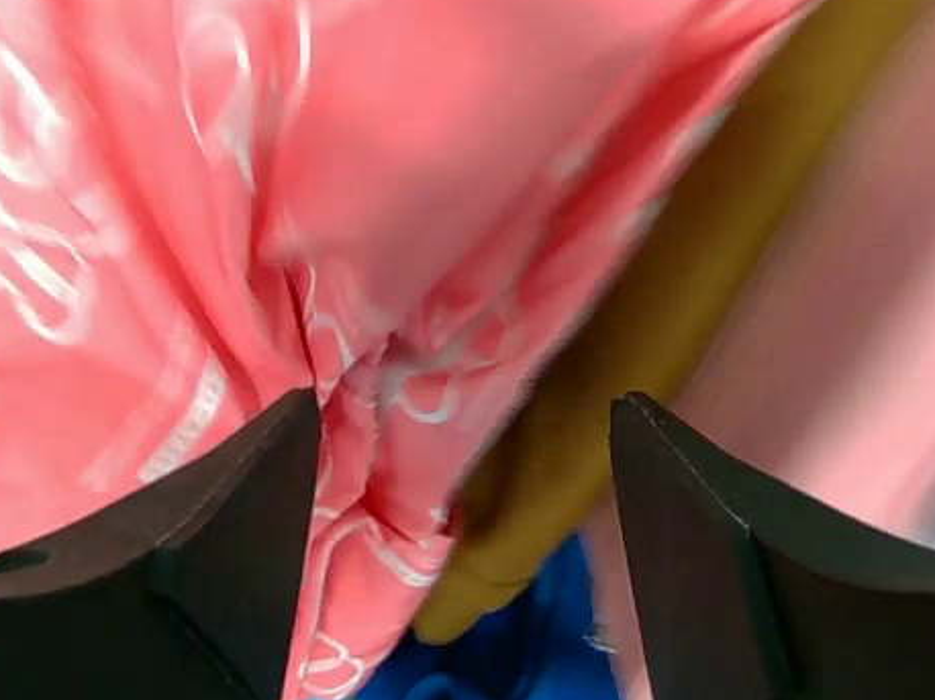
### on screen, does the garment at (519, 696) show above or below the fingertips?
below

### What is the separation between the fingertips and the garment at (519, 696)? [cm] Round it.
17 centimeters

